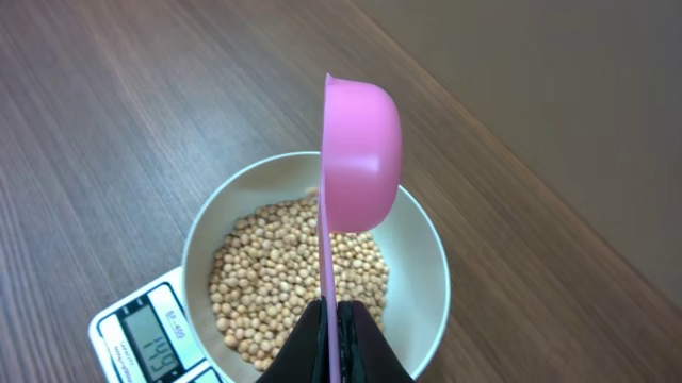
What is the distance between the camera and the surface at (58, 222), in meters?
The depth is 0.293 m.
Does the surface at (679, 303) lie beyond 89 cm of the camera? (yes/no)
no
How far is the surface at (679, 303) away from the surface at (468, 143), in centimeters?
Roughly 28.8 cm.
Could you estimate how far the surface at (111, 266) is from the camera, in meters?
Roughly 0.285 m from the viewpoint.
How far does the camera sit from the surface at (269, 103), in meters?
About 0.412 m.
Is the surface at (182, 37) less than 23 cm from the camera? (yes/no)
no
